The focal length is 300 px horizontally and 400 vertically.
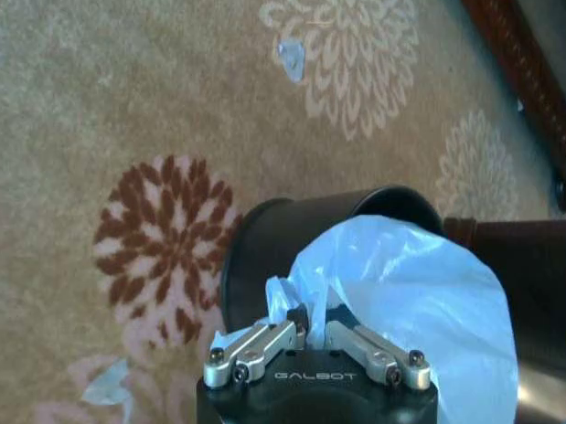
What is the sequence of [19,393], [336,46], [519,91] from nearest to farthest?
[19,393] < [336,46] < [519,91]

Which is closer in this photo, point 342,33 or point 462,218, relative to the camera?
point 342,33

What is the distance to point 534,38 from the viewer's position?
68.0cm

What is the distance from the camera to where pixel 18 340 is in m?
0.35

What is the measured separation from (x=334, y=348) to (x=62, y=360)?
0.37 metres

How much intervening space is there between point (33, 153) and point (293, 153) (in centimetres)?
35.7

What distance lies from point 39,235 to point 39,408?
154 millimetres

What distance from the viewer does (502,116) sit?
886mm

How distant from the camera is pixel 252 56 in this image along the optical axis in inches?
19.49

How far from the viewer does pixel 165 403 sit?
420 millimetres

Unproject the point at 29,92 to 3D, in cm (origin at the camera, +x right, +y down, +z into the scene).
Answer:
(-29.7, -10.5, 35.6)

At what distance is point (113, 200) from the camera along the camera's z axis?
1.294 feet

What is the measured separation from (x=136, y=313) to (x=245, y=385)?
0.34 meters

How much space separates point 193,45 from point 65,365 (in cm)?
36.3

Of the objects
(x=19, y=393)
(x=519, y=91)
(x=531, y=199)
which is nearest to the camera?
(x=19, y=393)

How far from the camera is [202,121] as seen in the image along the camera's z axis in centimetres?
45.3

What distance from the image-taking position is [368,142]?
24.46 inches

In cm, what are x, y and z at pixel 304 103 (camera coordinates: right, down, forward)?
(3.8, -14.8, 54.3)

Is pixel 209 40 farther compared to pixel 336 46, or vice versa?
pixel 336 46

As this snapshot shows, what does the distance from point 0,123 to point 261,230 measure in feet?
1.02

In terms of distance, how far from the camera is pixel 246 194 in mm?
484

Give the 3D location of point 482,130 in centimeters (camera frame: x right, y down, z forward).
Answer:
(56.9, -17.5, 83.1)

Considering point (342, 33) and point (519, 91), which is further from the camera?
point (519, 91)
